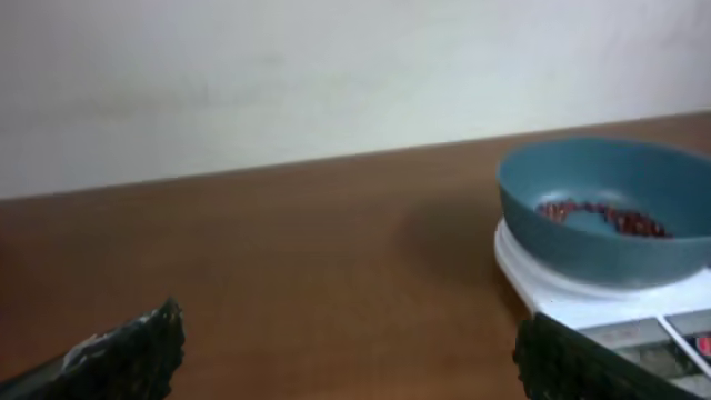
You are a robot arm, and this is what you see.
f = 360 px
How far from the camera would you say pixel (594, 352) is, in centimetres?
Somewhere near 7.1 centimetres.
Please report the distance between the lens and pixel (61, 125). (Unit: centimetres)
Estimated at 56.0 centimetres.
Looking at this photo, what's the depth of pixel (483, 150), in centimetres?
Around 60.2 centimetres.
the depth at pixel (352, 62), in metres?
The depth is 0.559 metres.
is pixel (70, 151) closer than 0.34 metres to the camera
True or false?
false
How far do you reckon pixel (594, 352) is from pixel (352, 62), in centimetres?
About 54.8 centimetres apart.
